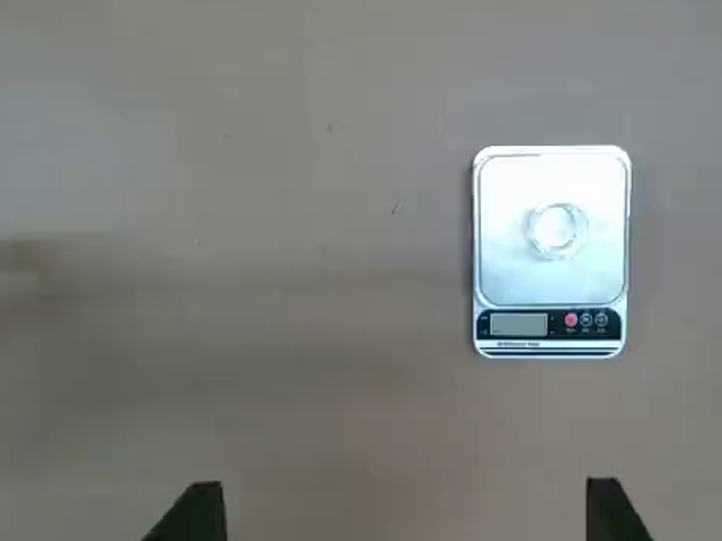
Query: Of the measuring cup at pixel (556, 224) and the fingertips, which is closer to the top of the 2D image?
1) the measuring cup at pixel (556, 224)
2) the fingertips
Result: 1
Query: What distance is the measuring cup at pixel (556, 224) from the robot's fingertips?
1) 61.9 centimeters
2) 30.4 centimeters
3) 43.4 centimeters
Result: 3
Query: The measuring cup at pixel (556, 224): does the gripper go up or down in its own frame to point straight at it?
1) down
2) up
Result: 2
